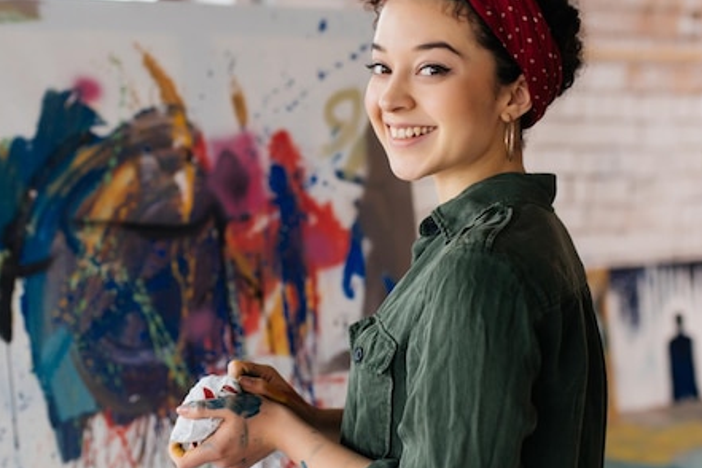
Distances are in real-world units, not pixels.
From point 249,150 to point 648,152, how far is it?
2.79 metres

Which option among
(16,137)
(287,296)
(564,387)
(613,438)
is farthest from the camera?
(613,438)

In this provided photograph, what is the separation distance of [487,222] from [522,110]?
0.18 m

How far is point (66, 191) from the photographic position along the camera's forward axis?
6.05 ft

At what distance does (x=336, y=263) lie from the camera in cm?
224

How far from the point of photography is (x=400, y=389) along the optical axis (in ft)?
3.26

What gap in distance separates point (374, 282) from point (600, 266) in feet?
7.33

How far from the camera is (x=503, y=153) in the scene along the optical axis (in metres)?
1.08

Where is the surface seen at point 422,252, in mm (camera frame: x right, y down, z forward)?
(89, 23, 1100)

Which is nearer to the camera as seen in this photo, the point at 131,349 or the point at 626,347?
the point at 131,349

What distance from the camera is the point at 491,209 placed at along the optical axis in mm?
970

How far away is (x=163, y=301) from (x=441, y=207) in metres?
1.07

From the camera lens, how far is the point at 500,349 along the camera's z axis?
0.84 meters

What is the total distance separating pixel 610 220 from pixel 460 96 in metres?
3.44

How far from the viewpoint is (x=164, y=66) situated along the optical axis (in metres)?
2.00

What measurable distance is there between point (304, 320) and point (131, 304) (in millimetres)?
456

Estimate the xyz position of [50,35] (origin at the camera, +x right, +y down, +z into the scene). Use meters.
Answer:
(-0.63, -0.42, 1.84)

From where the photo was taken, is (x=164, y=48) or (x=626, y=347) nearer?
(x=164, y=48)

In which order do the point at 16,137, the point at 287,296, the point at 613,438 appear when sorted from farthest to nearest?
the point at 613,438 → the point at 287,296 → the point at 16,137

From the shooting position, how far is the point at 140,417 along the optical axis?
193 cm

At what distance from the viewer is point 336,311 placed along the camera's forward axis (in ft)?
7.32

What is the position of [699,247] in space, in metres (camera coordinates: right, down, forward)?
(1.74, 0.07, 4.45)

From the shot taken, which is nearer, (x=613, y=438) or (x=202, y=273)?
(x=202, y=273)
